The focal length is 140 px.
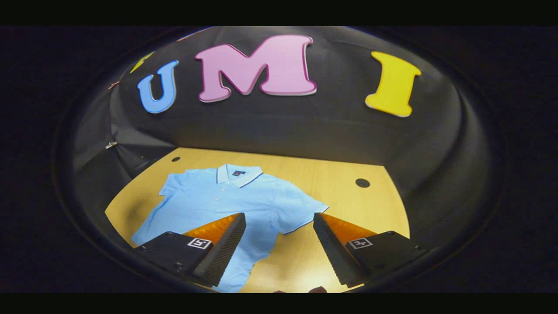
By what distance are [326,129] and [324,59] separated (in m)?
0.27

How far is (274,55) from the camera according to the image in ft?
0.91

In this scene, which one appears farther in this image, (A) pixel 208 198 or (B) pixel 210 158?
(B) pixel 210 158

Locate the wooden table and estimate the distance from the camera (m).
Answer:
[331, 183], 0.484 m

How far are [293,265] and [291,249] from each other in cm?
5.1

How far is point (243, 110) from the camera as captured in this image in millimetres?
432

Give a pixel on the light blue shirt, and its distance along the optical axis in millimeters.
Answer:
[226, 200], 390 millimeters

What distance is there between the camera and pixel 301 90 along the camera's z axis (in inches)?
14.01

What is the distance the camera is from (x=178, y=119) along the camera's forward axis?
472 mm

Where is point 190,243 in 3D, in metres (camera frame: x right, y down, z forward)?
(-0.062, 0.066, 0.066)

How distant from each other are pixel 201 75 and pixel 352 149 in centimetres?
64.3

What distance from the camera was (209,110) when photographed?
0.43m

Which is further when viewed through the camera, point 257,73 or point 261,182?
point 261,182

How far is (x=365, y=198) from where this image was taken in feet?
1.35

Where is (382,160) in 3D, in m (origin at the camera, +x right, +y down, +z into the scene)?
(0.476, 0.001, 0.519)

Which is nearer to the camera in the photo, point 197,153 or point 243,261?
point 243,261

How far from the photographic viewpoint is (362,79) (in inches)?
11.28

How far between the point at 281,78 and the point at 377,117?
34.5 centimetres

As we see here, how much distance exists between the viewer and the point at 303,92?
1.181 ft
